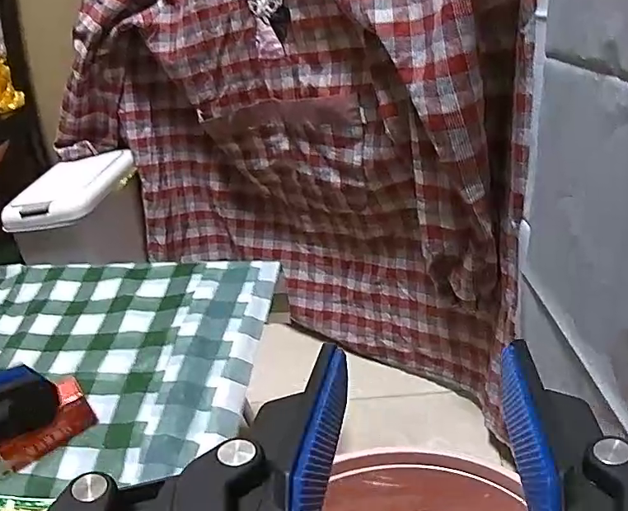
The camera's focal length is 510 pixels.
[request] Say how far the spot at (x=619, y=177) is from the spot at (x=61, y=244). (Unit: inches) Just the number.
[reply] 29.5
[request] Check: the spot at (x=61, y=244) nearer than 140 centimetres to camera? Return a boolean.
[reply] True
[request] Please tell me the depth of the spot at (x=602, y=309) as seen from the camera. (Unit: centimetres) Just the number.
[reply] 27.4
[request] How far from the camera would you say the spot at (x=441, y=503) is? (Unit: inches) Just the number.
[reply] 14.0
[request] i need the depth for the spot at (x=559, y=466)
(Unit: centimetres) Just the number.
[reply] 7.4
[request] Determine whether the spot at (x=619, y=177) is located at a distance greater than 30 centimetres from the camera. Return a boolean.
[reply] False
